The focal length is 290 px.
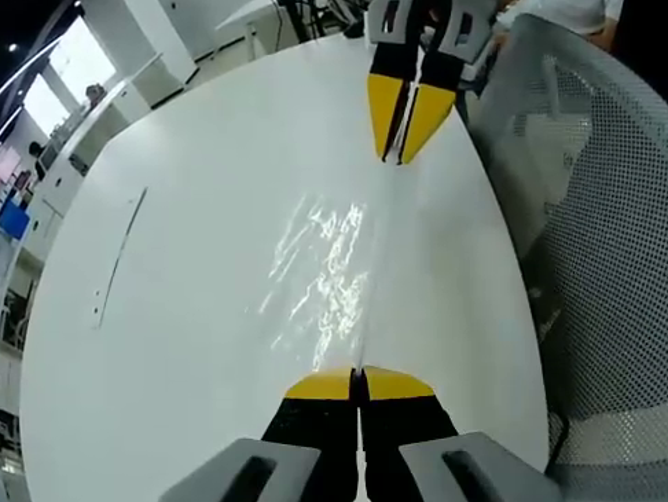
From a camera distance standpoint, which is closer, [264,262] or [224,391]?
[224,391]

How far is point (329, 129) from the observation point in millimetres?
391

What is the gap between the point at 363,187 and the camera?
0.318 meters

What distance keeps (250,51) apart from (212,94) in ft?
6.618

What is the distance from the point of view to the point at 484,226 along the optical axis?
0.250 metres

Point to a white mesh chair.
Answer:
(634, 259)

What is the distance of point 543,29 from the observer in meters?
0.162

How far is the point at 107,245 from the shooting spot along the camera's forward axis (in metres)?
0.461

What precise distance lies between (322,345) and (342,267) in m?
0.077

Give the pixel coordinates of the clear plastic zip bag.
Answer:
(318, 263)

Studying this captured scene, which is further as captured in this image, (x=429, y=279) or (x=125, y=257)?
(x=125, y=257)

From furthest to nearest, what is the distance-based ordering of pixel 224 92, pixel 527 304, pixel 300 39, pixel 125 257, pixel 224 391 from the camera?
pixel 300 39
pixel 224 92
pixel 125 257
pixel 224 391
pixel 527 304

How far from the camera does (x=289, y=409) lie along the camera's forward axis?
78 millimetres

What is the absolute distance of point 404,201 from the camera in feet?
0.960

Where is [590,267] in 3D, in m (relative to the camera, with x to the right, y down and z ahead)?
(0.202, 0.018, 0.164)

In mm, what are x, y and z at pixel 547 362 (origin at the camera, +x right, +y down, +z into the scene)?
(186, 103, 192)

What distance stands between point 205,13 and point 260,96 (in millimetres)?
4550

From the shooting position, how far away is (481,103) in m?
0.290

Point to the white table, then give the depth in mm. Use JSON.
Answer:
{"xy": [180, 314], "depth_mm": 314}

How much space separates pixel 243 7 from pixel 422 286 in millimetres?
2827
